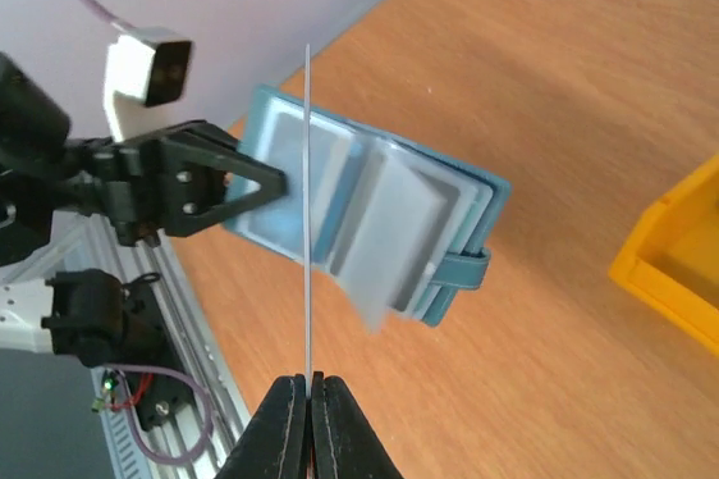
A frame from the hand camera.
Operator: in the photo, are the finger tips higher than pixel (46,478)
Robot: yes
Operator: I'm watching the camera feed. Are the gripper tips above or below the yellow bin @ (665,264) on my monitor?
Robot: below
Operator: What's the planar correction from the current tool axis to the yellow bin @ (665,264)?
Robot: right: 29.9 centimeters, then down: 14.1 centimeters
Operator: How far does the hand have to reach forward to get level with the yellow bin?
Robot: 29.3 centimeters
